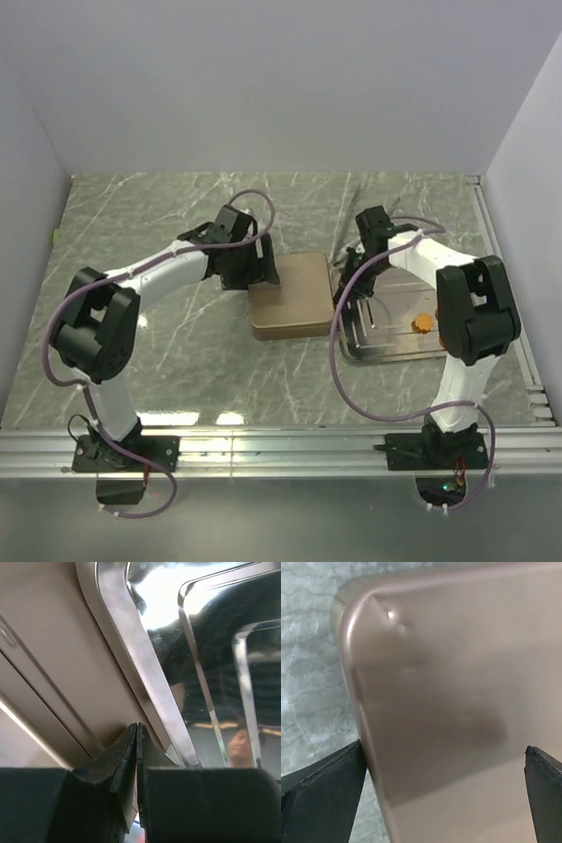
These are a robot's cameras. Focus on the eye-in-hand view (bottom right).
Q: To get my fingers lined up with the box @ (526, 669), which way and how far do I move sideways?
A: 34mm right
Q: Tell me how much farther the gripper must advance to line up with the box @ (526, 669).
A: 20mm
